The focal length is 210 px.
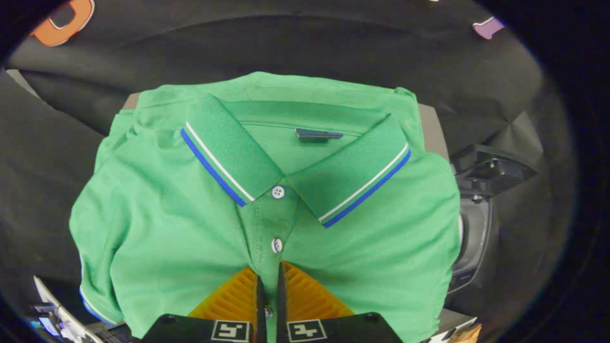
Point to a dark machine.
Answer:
(476, 232)

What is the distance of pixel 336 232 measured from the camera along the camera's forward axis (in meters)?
0.14

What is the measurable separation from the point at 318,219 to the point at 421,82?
2.132ft

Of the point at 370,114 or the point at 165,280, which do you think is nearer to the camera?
the point at 165,280

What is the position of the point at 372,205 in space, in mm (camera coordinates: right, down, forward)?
(51, 29, 148)

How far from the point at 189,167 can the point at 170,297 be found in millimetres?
124

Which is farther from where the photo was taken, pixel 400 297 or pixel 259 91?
pixel 259 91

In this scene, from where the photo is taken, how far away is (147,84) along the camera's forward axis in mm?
459

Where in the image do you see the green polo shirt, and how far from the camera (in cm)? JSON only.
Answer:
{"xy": [179, 239], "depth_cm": 12.3}

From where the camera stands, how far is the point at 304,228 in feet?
0.46

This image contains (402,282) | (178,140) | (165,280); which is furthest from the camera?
(178,140)

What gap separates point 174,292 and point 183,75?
0.63 metres

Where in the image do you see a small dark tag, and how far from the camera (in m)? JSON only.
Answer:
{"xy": [318, 134], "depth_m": 0.160}

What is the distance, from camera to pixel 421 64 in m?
0.45

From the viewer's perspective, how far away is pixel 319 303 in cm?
8.7

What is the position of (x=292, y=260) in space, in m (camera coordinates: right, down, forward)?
(-0.007, 0.070, 0.131)

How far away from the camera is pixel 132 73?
1.252 ft

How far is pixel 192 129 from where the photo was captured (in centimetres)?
14.5

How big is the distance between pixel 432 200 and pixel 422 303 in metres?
0.11

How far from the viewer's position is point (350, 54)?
44.4 cm
